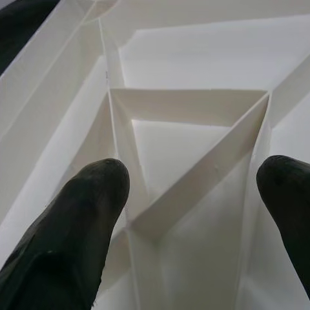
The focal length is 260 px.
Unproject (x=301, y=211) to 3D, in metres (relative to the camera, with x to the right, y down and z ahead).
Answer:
(0.041, 0.016, 0.070)

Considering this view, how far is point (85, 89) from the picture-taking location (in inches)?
9.03

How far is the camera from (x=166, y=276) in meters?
0.132

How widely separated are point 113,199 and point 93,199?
0.014 metres

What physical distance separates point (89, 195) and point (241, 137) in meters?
0.096

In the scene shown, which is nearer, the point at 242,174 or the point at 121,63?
the point at 242,174

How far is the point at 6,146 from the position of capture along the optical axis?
19.3 centimetres

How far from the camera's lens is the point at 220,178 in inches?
5.75

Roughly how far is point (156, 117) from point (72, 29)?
131 millimetres

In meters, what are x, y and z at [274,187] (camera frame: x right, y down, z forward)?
(0.040, 0.011, 0.085)

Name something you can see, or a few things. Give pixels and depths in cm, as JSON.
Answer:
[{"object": "triangular ribs", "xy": [183, 141], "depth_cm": 17.3}]

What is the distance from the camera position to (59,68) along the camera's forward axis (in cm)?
23.9

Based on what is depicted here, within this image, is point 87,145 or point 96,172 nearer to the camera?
point 96,172

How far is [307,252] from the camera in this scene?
0.069 meters

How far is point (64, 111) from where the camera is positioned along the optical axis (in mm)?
220

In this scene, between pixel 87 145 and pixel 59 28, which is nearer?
pixel 87 145

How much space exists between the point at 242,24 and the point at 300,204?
17.3 centimetres

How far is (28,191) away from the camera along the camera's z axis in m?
0.196
